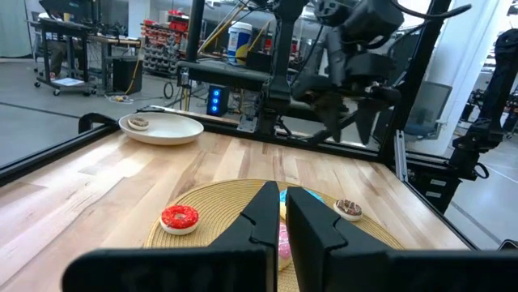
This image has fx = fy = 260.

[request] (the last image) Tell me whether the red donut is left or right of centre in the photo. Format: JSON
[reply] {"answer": "left"}
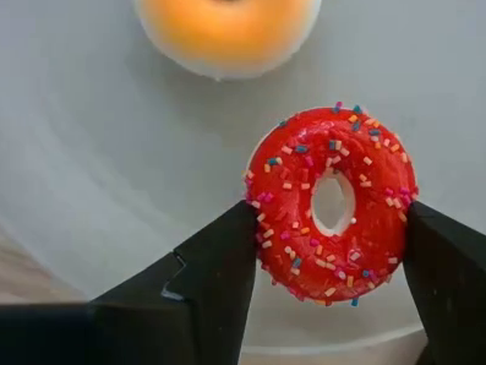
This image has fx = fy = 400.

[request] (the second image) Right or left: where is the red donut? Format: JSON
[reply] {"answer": "right"}
